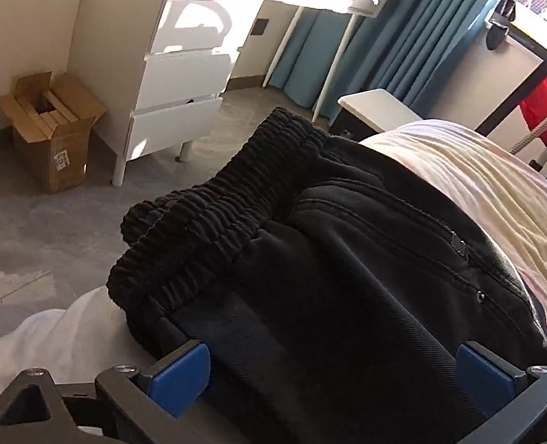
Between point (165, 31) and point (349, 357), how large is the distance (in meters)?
0.98

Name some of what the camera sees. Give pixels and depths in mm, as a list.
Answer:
- cardboard box [49,131]: 1018 mm
- elastic waistband [217,204]: 268 mm

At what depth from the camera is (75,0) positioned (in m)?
1.06

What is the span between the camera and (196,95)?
123.1cm

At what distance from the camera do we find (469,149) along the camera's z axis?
0.66 m

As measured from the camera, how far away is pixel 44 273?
95.7 centimetres

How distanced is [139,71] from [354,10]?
1006 mm

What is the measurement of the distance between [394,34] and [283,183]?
1.83 meters

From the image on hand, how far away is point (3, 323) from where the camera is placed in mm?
818

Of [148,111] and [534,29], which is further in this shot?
[534,29]

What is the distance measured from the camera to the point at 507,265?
13.37 inches

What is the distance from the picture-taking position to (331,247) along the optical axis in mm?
259

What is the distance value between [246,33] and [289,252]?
1.12m

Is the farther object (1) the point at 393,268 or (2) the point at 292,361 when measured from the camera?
(1) the point at 393,268

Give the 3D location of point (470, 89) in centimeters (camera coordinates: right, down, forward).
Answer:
(91.6, -64.9, 176.2)

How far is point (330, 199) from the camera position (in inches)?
11.61

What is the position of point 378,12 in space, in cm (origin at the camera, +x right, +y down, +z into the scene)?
(47.1, -101.9, 178.9)

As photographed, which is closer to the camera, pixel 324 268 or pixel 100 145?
pixel 324 268
